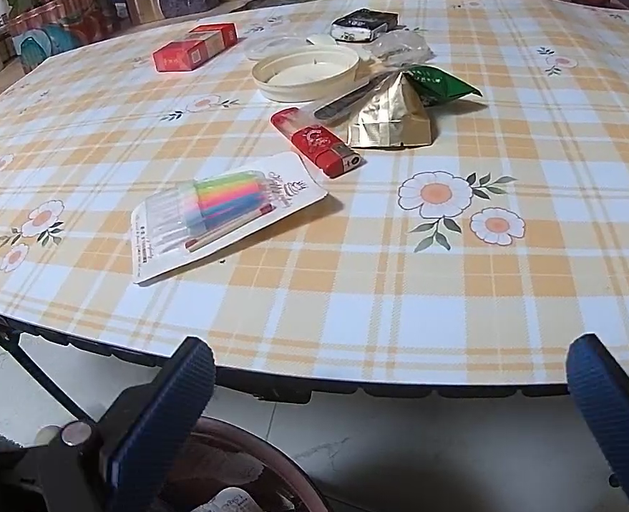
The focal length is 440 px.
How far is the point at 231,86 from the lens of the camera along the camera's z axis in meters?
0.37

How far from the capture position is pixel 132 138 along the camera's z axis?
1.089 feet

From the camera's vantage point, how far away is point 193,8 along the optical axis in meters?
0.79

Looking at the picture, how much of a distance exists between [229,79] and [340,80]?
0.12 meters

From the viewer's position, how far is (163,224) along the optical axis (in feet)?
0.79

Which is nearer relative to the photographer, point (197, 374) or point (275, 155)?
point (197, 374)

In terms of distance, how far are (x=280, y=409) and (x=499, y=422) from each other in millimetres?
339

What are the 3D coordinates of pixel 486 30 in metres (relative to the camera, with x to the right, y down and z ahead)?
(0.180, -0.244, 0.404)

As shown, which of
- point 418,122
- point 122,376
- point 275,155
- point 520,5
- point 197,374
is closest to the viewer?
point 197,374

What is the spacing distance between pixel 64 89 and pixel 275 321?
51.6cm

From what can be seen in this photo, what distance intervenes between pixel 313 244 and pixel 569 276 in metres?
0.12

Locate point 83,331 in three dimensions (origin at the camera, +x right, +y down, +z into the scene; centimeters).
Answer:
(-11.5, 3.9, 19.4)

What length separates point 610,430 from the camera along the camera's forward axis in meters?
0.07

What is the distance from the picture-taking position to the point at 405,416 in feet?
2.07

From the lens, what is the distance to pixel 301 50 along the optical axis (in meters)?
0.38

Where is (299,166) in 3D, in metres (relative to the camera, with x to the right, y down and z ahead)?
(-0.010, -0.053, 0.259)

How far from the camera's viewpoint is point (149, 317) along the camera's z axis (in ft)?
0.64

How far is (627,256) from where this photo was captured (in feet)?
0.55

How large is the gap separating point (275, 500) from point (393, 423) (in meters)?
0.30

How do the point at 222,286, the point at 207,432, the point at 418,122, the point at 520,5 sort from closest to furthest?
the point at 222,286
the point at 418,122
the point at 207,432
the point at 520,5

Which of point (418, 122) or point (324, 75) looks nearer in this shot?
point (418, 122)

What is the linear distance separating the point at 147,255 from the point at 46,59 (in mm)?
846

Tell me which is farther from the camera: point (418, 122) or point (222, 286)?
point (418, 122)
